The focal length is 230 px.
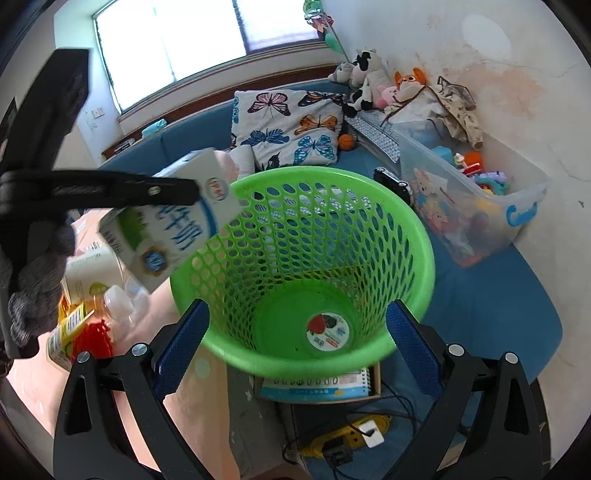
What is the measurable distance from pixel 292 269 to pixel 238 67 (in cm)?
183.8

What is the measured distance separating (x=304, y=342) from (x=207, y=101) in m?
1.55

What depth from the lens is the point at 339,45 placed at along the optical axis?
1066mm

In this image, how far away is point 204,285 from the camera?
0.750ft

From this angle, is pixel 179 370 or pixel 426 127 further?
pixel 426 127

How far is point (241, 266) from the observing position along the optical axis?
325 millimetres

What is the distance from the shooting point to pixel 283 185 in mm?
321

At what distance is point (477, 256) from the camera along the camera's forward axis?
1.440 feet

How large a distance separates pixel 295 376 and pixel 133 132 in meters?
1.92

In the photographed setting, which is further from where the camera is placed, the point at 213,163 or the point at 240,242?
the point at 240,242

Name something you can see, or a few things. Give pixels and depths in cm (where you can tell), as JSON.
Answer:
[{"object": "notebook", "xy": [317, 384], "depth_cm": 32.9}, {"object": "power strip", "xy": [351, 435]}, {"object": "clear toy bin", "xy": [472, 206]}, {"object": "basket", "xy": [369, 236], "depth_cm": 31.0}]

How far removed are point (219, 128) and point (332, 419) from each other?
4.408 feet

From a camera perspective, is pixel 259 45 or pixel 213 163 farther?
pixel 259 45

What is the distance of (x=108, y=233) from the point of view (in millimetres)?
109

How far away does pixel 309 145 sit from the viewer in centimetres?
100.4

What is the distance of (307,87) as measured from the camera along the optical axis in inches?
41.72

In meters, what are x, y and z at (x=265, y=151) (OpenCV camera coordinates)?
(-0.155, -0.417, 1.042)

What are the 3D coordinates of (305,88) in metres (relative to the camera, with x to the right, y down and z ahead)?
(0.044, -0.824, 1.062)
